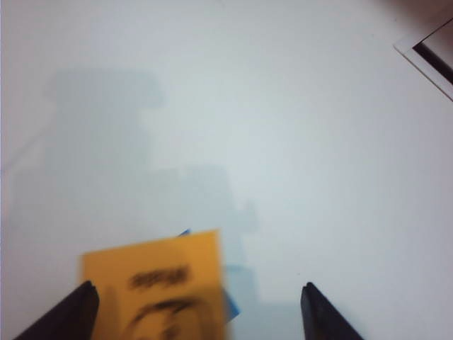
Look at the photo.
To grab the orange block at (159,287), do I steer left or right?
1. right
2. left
2
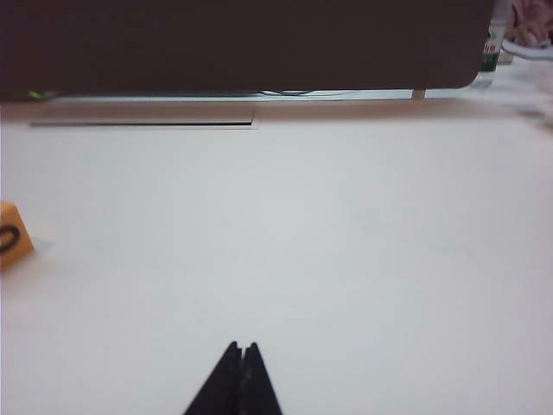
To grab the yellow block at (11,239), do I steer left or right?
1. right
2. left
2
